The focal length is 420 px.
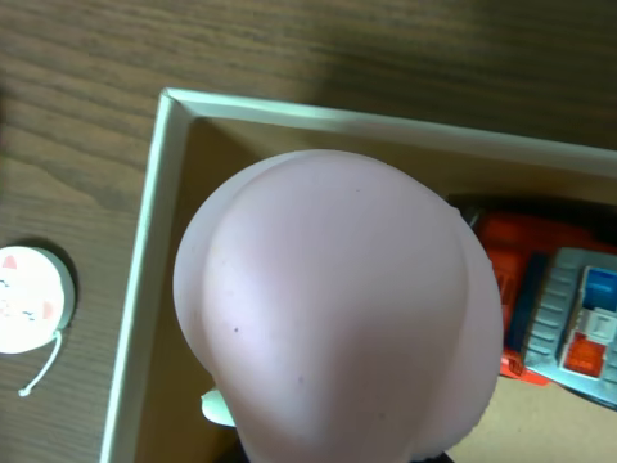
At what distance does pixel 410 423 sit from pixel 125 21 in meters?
0.222

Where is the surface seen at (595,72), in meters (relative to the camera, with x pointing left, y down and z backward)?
(-0.126, -0.070, -0.174)

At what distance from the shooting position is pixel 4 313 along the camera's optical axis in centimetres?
20.3

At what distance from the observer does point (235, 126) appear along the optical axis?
104 millimetres

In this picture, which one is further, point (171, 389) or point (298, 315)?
point (171, 389)

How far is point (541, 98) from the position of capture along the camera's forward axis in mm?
178

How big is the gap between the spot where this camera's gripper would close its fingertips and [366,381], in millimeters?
37

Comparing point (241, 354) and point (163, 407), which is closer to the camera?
point (241, 354)

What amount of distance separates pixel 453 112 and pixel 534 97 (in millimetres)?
36

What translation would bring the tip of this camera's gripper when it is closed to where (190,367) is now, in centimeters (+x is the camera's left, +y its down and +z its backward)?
(3.9, 0.4, -2.7)

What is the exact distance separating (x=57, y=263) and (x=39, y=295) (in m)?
0.016

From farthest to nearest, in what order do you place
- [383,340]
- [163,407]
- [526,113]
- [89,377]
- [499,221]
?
[89,377]
[526,113]
[499,221]
[163,407]
[383,340]

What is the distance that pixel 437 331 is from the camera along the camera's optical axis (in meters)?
0.063

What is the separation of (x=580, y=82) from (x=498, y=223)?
0.287 ft

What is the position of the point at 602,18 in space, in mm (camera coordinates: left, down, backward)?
(-129, -93, -174)

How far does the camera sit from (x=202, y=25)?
0.658ft

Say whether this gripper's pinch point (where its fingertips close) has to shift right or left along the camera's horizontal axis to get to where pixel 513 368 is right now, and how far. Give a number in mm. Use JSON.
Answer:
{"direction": "right", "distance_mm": 59}

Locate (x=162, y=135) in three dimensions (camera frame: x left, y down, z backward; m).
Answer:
(0.032, -0.021, -0.093)

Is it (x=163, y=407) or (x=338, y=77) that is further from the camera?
(x=338, y=77)

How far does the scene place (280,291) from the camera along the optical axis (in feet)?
0.210

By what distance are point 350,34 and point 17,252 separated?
0.189 m

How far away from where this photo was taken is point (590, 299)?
109mm

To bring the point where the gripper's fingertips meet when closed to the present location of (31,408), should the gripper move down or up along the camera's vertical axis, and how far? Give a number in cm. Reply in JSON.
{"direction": "down", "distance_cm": 5.3}

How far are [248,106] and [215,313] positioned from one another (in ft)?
0.160

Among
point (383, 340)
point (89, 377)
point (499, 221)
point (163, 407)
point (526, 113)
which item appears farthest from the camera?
point (89, 377)

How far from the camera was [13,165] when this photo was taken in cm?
21.5

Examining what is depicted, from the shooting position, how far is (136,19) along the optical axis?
206mm
